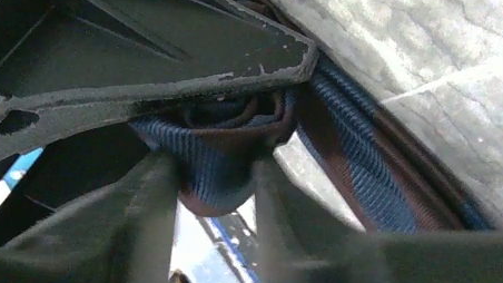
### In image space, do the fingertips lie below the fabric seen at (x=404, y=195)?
No.

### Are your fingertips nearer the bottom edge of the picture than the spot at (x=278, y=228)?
No.

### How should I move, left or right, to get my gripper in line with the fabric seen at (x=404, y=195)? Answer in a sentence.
Aligning the TCP with the fabric requires a shift to the right.

